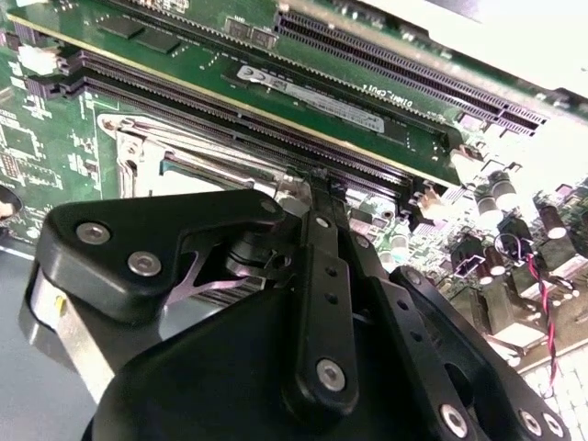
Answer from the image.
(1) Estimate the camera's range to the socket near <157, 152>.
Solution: 0.151 m or so.
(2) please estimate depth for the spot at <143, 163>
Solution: That's 0.156 m.
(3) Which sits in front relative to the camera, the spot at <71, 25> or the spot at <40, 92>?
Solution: It's the spot at <71, 25>.
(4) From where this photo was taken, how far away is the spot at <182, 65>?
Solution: I'd say 0.104 m.
